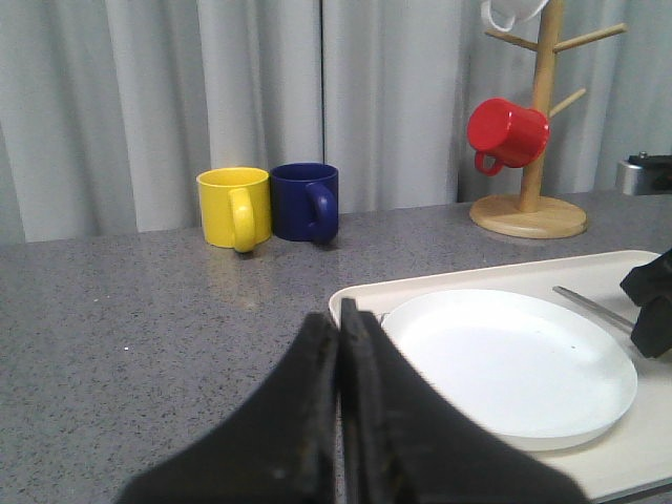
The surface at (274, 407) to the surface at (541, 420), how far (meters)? The distance is about 0.327 meters.
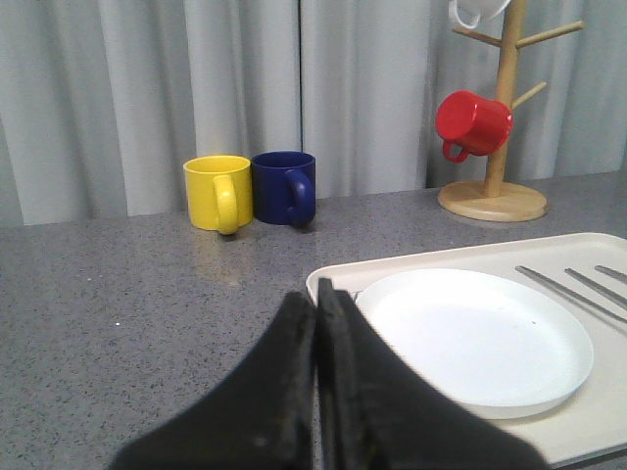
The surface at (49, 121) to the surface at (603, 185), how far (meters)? The distance is about 0.825 meters.
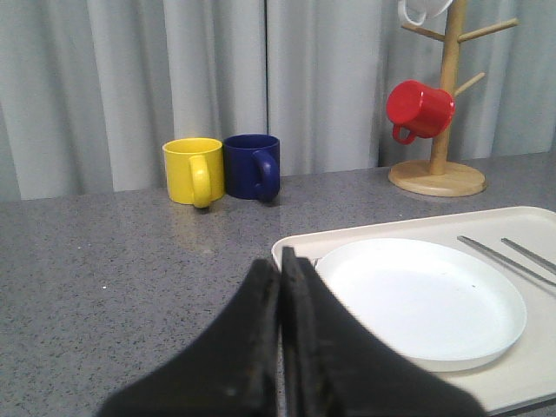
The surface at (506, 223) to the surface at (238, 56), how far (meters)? The distance is about 0.447 meters.
